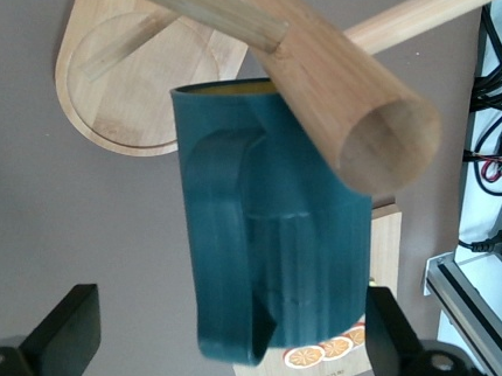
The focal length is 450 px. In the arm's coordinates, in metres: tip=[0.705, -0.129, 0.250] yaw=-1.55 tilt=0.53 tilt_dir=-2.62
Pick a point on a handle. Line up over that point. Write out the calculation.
Handle: at (235, 324)
Where the gripper would land: (232, 312)
Gap right in the picture: about -0.002 m
Gap up in the picture: about 0.016 m, ignoring height (the point only appears below the landing spot because of the viewpoint)
Picture right, in the arm's axes = (cos(yaw), sin(yaw)) = (cos(-1.55), sin(-1.55)) = (0.021, -1.000)
Picture up, in the arm's axes = (-sin(yaw), cos(yaw)) = (1.000, 0.021)
Move = gap right * picture right + gap up * picture up = -0.002 * (0.021, -1.000) + 0.016 * (1.000, 0.021) = (0.016, 0.002) m
New position = tip + move = (0.705, -0.129) + (0.016, 0.002) = (0.721, -0.127) m
Distance to move = sqrt(0.016^2 + 0.002^2) = 0.016 m
Already lined up (within 0.02 m)? 0.016 < 0.02, so yes
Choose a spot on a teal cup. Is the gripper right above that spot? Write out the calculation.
Teal cup: at (278, 230)
Where the gripper would land: (232, 312)
Gap right in the picture: about 0.016 m
Gap up in the picture: about 0.040 m
Picture right, in the arm's axes = (cos(yaw), sin(yaw)) = (cos(-1.55), sin(-1.55)) = (0.021, -1.000)
Picture up, in the arm's axes = (-sin(yaw), cos(yaw)) = (1.000, 0.021)
Move = gap right * picture right + gap up * picture up = 0.016 * (0.021, -1.000) + 0.040 * (1.000, 0.021) = (0.040, -0.015) m
New position = tip + move = (0.705, -0.129) + (0.040, -0.015) = (0.745, -0.144) m
Distance to move = sqrt(0.040^2 + (-0.015)^2) = 0.043 m
Lined up (within 0.02 m)? 0.043 >= 0.02, so no
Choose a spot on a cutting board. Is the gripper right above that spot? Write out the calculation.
Cutting board: at (120, 110)
Where the gripper would land: (232, 312)
Gap right in the picture: about -0.040 m
Gap up in the picture: about -0.031 m, ignoring height (the point only appears above the landing spot because of the viewpoint)
Picture right, in the arm's axes = (cos(yaw), sin(yaw)) = (cos(-1.55), sin(-1.55)) = (0.021, -1.000)
Picture up, in the arm's axes = (-sin(yaw), cos(yaw)) = (1.000, 0.021)
Move = gap right * picture right + gap up * picture up = -0.040 * (0.021, -1.000) + (-0.031) * (1.000, 0.021) = (-0.032, 0.039) m
New position = tip + move = (0.705, -0.129) + (-0.032, 0.039) = (0.673, -0.090) m
Distance to move = sqrt((-0.032)^2 + 0.039^2) = 0.050 m
Lined up (within 0.02 m)? 0.050 >= 0.02, so no
